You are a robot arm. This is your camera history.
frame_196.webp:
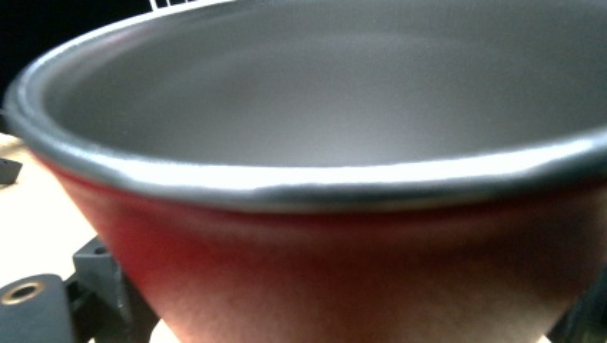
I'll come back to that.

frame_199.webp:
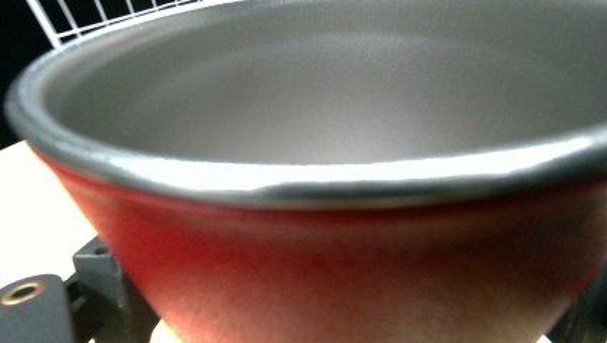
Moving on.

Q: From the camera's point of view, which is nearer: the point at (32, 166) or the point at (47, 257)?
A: The point at (47, 257).
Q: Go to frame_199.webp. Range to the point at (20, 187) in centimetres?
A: Roughly 31.8cm.
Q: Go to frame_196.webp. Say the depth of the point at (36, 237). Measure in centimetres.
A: Roughly 23.0cm.
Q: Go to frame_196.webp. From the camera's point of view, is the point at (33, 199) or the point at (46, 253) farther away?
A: The point at (33, 199).
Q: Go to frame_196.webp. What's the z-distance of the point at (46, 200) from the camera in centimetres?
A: Roughly 26.5cm.
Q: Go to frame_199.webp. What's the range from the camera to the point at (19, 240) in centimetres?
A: Roughly 26.2cm.
